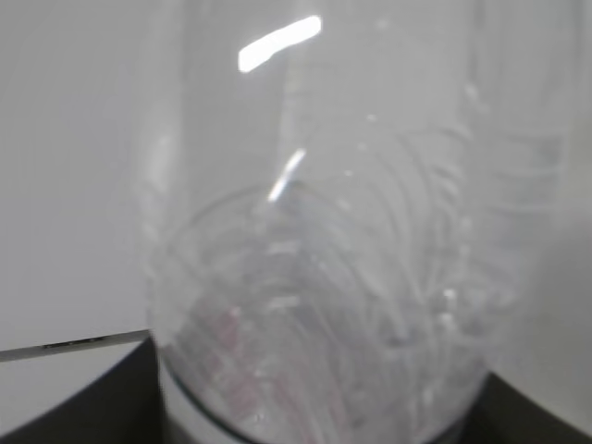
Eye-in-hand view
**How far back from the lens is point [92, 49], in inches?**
roughly 13.6in

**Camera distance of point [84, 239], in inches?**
roughly 13.1in

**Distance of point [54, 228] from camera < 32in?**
yes

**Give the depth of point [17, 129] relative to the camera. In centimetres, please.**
roughly 32.7cm

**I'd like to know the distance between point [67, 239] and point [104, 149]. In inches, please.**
roughly 2.8in

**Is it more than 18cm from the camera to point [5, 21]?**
yes

